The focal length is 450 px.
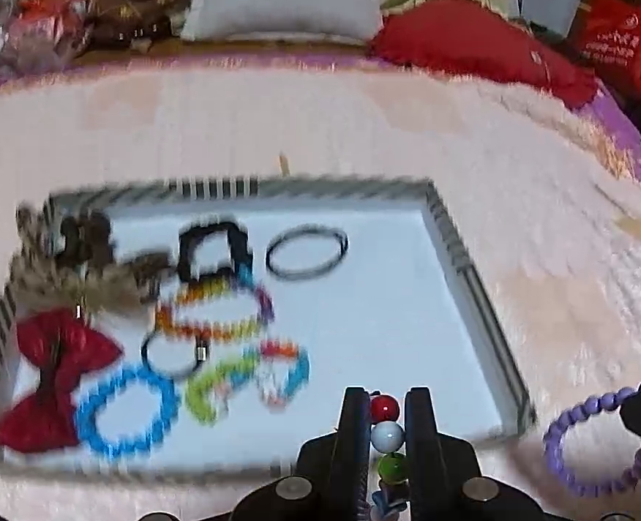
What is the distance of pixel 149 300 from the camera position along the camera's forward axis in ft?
0.97

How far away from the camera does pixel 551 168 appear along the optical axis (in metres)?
0.49

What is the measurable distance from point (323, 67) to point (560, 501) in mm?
607

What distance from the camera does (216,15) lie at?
78.6cm

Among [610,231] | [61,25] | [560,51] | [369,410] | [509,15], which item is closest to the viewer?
[369,410]

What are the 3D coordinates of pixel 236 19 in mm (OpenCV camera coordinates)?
(-180, -474, 790)

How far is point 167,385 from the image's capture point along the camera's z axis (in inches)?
10.11

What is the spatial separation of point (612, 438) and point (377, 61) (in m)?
0.63

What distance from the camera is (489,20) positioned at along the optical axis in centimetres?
71.1

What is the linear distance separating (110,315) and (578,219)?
0.45 metres

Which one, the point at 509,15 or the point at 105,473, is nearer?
the point at 105,473

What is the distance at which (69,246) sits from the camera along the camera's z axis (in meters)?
0.31

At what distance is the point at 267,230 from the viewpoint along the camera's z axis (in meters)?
0.36

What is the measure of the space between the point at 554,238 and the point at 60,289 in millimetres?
426

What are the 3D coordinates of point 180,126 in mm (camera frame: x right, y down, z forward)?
(-162, -152, 480)

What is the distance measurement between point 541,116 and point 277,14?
542mm

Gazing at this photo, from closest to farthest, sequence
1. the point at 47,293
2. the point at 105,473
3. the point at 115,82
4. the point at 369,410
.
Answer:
1. the point at 369,410
2. the point at 105,473
3. the point at 47,293
4. the point at 115,82

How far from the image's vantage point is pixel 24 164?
1.373 feet

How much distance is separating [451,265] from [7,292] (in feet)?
1.07

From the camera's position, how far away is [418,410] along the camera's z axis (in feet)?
0.34

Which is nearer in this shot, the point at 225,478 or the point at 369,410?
the point at 369,410

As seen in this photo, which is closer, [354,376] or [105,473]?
[105,473]

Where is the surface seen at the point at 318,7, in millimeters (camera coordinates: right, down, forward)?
(-20, -506, 802)
